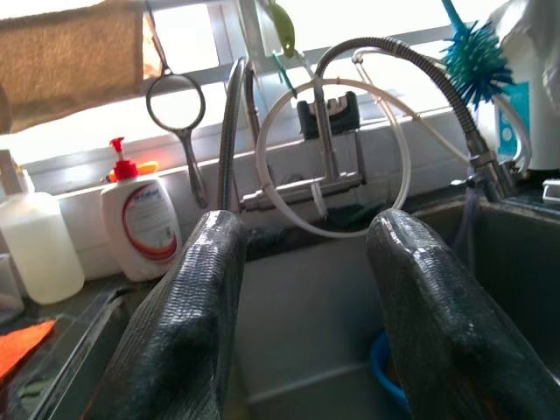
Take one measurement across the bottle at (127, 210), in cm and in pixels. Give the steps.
Real size ≈ 8.6 cm
Edges: (103, 216), (169, 200)
Size in the image = sqrt((169 - 103)^2 + (216 - 200)^2) = 68 px
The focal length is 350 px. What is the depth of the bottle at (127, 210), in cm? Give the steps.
Depth = focal length * real size / size in the image = 350 * 8.6 / 68 = 44.3 cm
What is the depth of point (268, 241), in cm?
49.7
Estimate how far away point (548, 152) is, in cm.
46.7
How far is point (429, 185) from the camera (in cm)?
58.4
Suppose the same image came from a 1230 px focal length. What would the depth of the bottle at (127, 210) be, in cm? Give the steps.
Depth = focal length * real size / size in the image = 1230 * 8.6 / 68 = 155.6 cm
